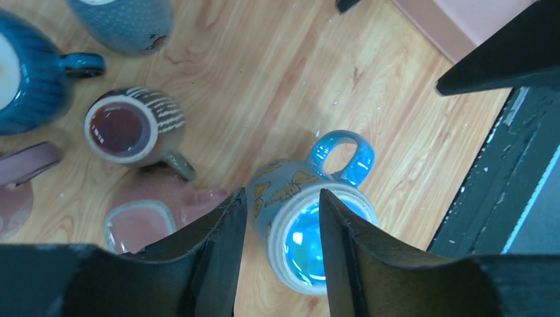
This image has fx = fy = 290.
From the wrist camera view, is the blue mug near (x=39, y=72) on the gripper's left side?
yes
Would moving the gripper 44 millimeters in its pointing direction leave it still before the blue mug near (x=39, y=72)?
yes
